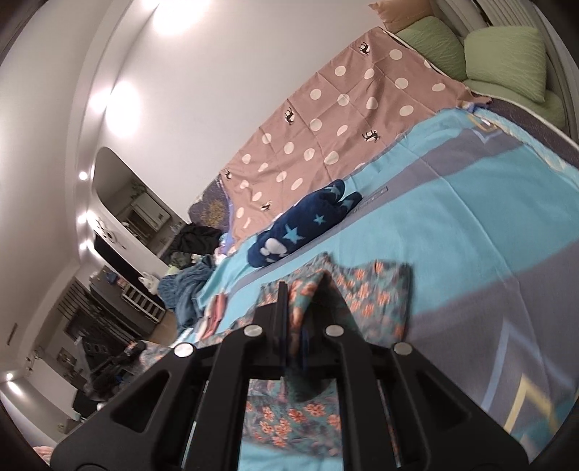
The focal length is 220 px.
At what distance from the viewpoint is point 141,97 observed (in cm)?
131.2

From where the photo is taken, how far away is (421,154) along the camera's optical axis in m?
0.477

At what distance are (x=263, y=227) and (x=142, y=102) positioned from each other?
1.589m

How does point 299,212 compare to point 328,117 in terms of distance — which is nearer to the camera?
point 299,212

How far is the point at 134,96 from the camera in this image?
130.7 centimetres

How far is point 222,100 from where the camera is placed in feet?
4.118

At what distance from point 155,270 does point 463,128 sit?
144.45 inches

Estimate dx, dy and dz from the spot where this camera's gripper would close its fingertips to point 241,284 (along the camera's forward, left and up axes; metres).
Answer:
(0.623, 0.169, -0.157)

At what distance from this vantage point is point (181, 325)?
1.032m

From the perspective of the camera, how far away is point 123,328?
10.737 feet

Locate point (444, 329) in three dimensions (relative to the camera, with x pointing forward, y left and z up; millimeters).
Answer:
(167, -156, -101)

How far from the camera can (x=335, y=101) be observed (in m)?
0.970

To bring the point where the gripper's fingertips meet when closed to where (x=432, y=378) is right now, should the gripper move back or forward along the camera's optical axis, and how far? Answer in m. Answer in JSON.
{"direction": "back", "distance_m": 0.080}

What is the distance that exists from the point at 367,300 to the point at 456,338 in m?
0.129

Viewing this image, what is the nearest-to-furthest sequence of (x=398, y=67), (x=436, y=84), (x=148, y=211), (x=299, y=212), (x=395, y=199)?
(x=395, y=199), (x=299, y=212), (x=436, y=84), (x=398, y=67), (x=148, y=211)

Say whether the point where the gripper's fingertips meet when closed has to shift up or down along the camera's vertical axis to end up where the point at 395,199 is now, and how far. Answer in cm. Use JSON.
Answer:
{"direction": "up", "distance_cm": 9.3}

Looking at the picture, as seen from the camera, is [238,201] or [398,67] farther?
[238,201]

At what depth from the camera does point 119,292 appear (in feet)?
11.268

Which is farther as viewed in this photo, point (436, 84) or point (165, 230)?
point (165, 230)

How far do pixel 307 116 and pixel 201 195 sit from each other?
3.342ft

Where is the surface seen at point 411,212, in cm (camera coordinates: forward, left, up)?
(32.6, -20.0, 2.8)

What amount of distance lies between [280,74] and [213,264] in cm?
122.3

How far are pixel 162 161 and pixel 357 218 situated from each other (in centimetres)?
185.0

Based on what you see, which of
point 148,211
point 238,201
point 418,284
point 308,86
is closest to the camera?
point 418,284

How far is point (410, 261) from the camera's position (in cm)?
26.3

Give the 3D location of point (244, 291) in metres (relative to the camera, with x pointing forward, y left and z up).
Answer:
(0.595, 0.124, -0.172)

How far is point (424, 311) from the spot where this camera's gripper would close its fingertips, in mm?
173
